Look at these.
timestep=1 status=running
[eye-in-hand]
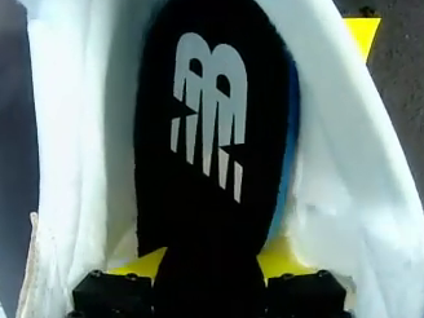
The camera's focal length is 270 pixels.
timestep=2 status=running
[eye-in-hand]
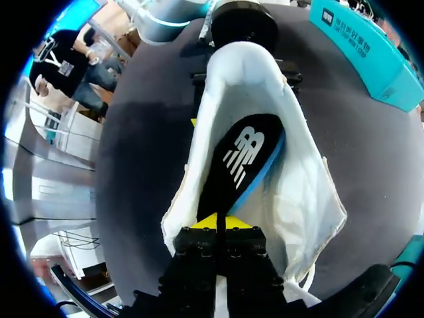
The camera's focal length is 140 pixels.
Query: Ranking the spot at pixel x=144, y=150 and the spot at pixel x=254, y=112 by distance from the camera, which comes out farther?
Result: spot at pixel x=144, y=150
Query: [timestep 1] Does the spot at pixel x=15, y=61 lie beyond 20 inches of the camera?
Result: Nope.
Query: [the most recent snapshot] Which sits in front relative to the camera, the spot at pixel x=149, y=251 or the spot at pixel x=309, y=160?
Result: spot at pixel x=309, y=160
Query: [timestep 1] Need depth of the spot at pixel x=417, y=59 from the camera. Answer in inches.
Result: 3.9
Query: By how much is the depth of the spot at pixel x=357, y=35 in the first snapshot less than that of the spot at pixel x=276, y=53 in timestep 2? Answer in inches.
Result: 4.6
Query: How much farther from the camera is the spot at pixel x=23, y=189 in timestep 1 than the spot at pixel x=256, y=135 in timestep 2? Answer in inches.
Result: 2.8
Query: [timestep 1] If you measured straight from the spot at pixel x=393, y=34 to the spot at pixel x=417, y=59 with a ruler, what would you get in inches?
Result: 0.7
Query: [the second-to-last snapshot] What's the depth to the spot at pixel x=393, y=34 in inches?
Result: 4.0
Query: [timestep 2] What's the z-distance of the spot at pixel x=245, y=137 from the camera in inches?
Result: 4.9
